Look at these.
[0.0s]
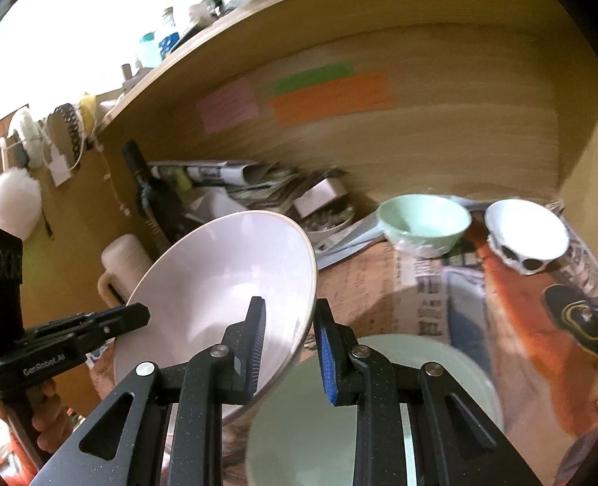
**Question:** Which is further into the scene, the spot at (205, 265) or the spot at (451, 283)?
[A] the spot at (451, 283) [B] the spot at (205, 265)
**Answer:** A

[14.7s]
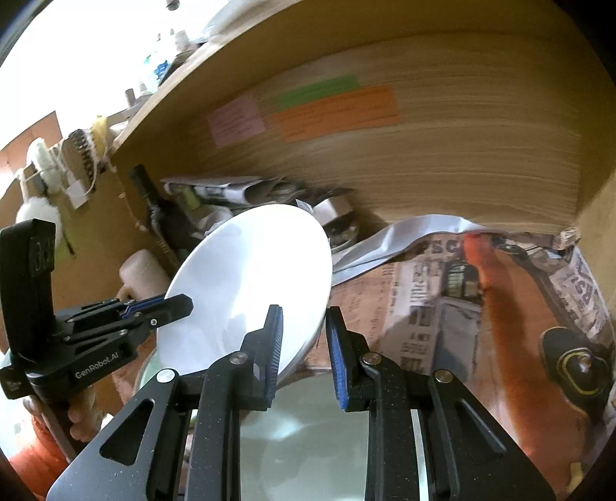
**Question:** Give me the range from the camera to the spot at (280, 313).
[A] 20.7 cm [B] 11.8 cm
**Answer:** B

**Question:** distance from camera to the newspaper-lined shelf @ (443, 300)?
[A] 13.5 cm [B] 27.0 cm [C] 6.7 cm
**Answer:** B

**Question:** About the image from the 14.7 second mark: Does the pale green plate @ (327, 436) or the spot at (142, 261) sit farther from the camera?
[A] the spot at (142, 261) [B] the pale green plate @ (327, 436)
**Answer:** A

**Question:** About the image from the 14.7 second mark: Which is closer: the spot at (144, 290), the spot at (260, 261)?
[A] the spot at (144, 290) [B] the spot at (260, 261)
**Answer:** B

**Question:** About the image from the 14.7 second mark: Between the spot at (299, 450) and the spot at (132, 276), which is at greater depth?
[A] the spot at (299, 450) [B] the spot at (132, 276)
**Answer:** B

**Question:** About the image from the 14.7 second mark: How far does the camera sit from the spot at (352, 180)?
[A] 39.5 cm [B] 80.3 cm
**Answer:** A

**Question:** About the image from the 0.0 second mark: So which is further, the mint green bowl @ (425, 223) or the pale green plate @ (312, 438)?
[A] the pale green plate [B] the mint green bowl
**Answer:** B

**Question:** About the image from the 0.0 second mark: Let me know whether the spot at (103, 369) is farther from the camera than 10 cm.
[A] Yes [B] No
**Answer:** A

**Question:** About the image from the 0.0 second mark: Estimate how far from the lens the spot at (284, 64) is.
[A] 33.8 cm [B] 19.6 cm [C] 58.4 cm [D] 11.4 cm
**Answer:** A

